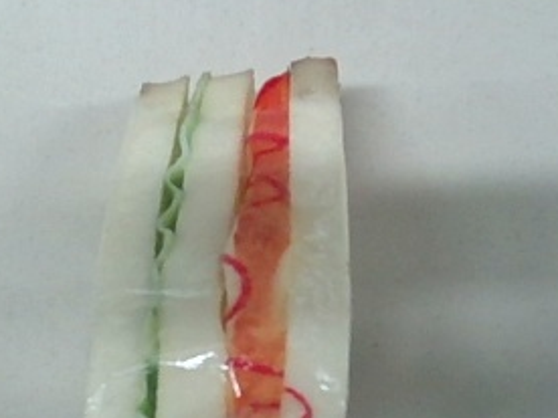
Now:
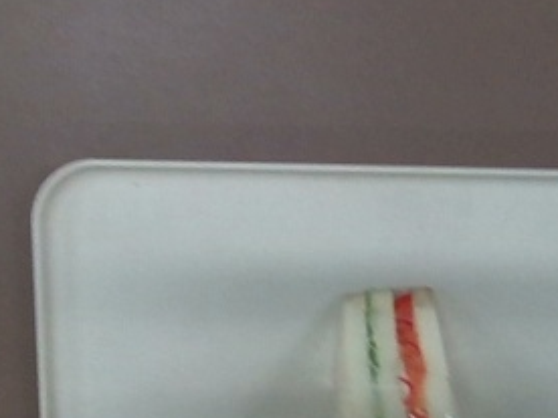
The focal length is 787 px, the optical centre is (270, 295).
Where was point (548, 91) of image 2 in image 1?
out of view
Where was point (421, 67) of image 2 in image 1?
out of view
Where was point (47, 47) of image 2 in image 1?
out of view
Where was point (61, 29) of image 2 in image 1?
out of view
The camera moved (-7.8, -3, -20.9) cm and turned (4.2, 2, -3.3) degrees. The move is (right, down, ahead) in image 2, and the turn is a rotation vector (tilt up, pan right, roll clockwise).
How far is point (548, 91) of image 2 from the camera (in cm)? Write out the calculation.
Match in image 1: out of view, so can't triangulate
Depth ≈ 40.7 cm
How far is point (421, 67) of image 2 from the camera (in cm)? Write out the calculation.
Match in image 1: out of view, so can't triangulate
Depth ≈ 40.4 cm
